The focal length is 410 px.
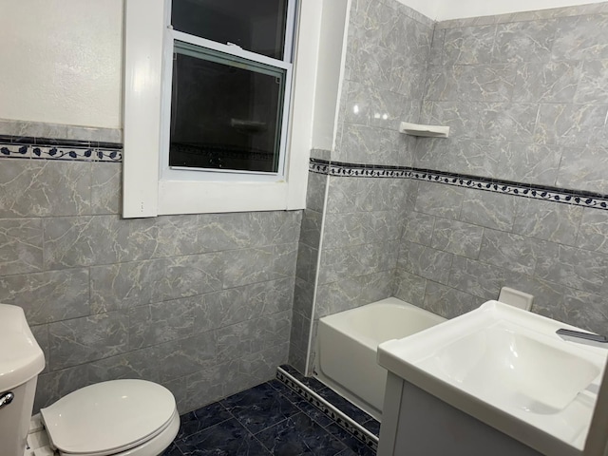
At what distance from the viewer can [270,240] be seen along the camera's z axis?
7.27ft

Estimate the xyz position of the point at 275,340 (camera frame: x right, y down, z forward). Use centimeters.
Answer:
(-17, 65, 239)

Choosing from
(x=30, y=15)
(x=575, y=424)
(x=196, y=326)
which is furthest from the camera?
(x=196, y=326)

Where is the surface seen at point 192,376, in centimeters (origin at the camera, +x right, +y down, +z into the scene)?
(-55, 74, 205)

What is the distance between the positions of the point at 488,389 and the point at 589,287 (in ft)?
3.87

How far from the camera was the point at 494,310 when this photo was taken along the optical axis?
60.8 inches

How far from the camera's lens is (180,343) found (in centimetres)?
197

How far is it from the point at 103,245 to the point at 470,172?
1.97 metres

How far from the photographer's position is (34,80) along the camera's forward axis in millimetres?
1389

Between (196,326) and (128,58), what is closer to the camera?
(128,58)

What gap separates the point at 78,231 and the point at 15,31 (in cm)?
69

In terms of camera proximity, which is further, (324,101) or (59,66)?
(324,101)

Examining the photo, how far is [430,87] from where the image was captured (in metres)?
2.58

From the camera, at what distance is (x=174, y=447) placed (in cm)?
185

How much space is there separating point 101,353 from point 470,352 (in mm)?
1436

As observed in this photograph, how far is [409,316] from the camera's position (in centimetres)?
269

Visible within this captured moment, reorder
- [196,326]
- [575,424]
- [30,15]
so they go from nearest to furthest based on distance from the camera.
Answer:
[575,424]
[30,15]
[196,326]

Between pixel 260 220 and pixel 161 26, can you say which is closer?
pixel 161 26

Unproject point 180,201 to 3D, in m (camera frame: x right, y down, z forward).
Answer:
(-0.54, -0.11, 1.80)

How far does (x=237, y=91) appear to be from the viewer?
1988 mm

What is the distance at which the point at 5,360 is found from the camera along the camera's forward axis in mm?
1020

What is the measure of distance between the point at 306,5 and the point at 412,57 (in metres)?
0.75

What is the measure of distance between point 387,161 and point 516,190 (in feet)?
2.37
